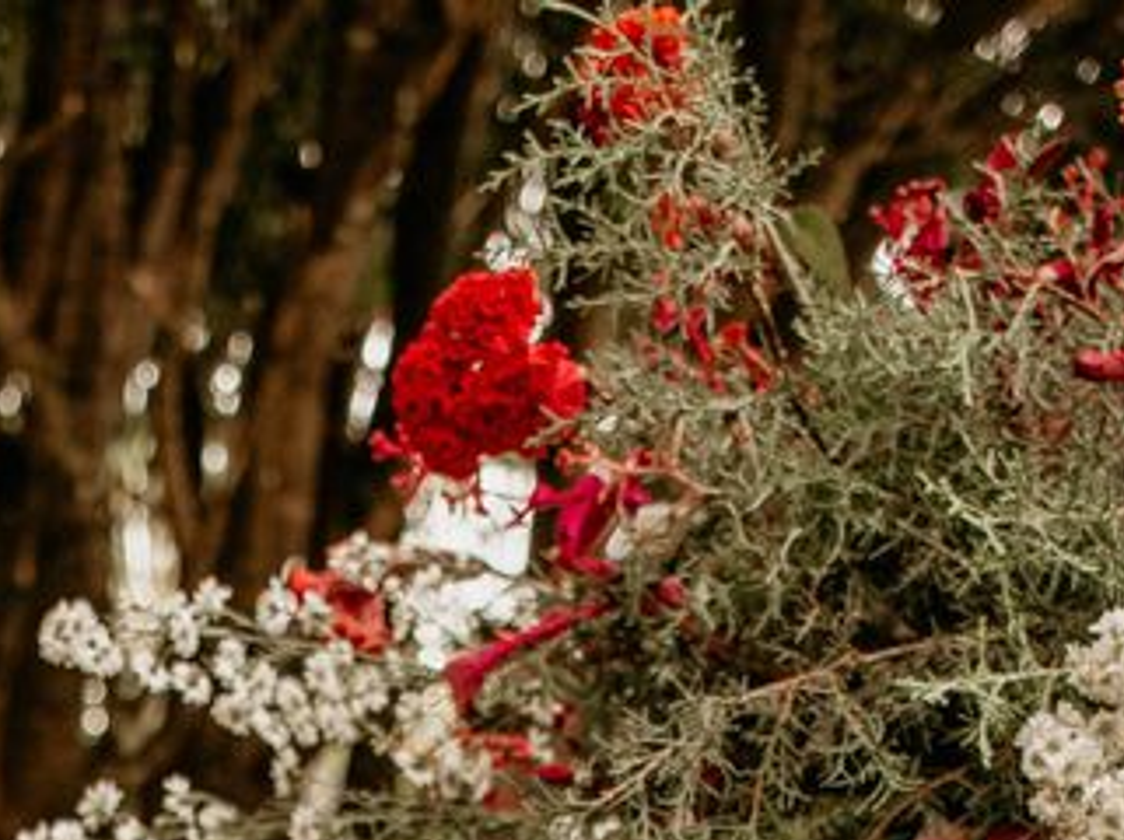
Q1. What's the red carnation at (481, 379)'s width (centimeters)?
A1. 6.5 cm

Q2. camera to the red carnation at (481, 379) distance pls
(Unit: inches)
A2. 46.3 in

